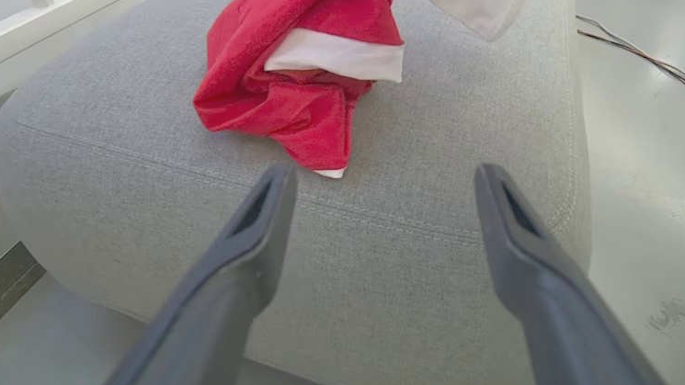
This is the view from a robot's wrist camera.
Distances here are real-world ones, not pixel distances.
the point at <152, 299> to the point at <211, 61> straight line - 230 mm
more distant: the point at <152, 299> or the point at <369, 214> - the point at <152, 299>
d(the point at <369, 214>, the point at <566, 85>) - 255 mm
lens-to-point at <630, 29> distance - 1217 mm
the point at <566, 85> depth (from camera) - 416 mm
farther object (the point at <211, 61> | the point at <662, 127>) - the point at <662, 127>
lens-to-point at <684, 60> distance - 1095 mm
